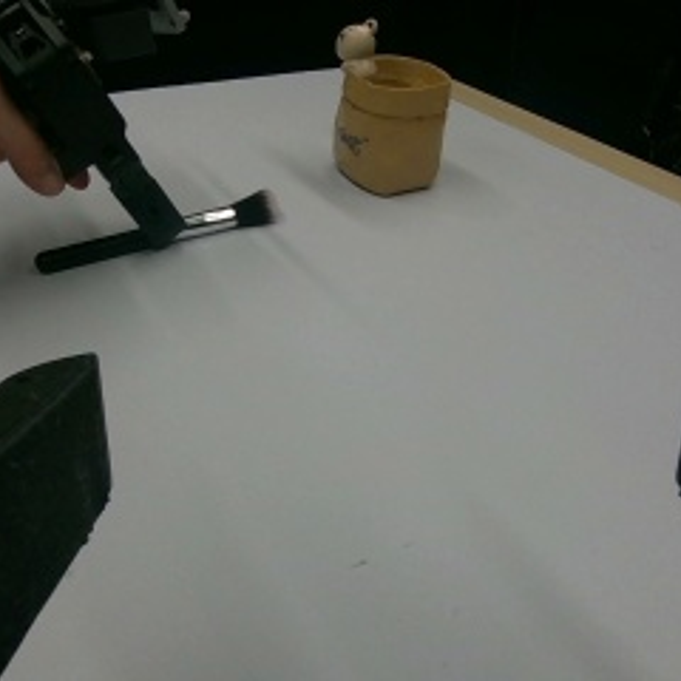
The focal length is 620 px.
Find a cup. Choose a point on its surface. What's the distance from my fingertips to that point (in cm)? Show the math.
Where the fingertips would meet: pixel (388, 375), depth ~ 11.2 cm
Cup: pixel (390, 123), depth ~ 41.0 cm
Forward = object depth - fingertip depth = 41.0 - 11.2 = 29.8 cm
Right of the fingertips ~ 2.5 cm
Down from the fingertips ~ -15.0 cm
Distance = sqrt(forward**2 + right**2 + down**2) = sqrt(29.8**2 + 2.5**2 + (-15.0)**2) = 33.5 cm
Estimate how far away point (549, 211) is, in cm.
44.0
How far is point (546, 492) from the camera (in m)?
0.240
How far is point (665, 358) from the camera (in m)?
0.312
